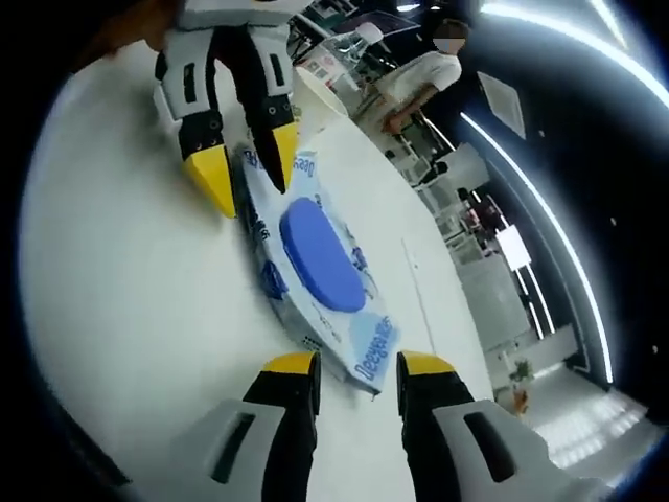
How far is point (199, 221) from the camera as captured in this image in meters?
0.113

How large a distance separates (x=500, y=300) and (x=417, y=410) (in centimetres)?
110.4

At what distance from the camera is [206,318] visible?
95 millimetres

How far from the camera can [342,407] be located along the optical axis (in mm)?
135

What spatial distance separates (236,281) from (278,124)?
0.337 ft

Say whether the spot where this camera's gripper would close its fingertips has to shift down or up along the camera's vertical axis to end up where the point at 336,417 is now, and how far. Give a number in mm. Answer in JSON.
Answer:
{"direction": "down", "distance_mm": 57}

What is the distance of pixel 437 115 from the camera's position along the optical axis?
13.861 feet

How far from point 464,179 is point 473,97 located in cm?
188.1

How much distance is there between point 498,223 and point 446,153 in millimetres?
2164

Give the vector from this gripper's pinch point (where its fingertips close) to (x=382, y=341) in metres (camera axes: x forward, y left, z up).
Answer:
(0.059, -0.012, -0.019)

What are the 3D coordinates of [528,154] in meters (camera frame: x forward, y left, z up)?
(2.542, -2.822, 1.678)

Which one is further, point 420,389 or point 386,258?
point 386,258

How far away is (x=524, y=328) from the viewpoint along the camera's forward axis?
0.792 m

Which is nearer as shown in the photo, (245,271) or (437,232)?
(245,271)

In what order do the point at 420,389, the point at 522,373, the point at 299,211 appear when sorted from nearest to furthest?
the point at 420,389 < the point at 299,211 < the point at 522,373

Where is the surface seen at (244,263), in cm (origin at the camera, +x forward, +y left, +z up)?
(13.1, 7.2, -0.4)

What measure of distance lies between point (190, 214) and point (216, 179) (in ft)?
0.107

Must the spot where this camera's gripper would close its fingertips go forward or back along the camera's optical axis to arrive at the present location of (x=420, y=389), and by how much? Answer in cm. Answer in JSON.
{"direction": "back", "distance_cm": 5.6}

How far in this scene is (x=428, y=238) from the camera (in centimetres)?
66.3

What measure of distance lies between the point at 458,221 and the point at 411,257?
11.312 ft

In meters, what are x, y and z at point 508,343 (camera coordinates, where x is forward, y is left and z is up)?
(0.841, -0.744, -0.421)

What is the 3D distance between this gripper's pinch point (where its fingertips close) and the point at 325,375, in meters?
0.045

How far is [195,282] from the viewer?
98 millimetres

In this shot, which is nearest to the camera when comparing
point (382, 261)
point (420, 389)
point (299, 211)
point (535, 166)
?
point (420, 389)

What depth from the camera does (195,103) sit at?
0.073 m

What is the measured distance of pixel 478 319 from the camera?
913 mm

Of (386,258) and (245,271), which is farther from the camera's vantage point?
(386,258)
